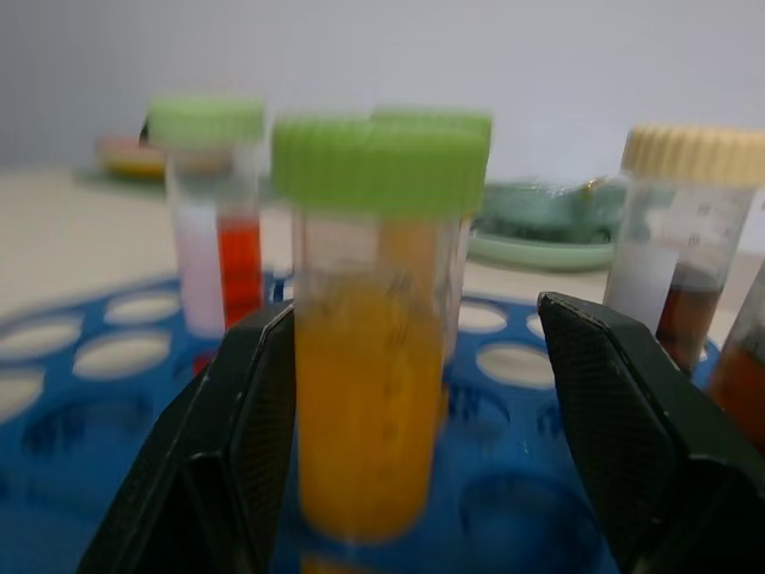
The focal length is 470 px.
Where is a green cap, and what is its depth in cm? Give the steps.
Position in the image: (360, 166)
Edge pixels: (272, 158), (483, 178)
Size in pixels = √((483 - 272)² + (178 - 158)²) = 212 px
Physical size ≈ 3.2 cm
Depth = focal length × physical size / size in pixels = 470 × 3.2 / 212 = 7.1 cm
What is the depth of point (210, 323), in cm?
16.0
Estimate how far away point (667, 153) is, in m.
0.119
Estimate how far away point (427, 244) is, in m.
0.072
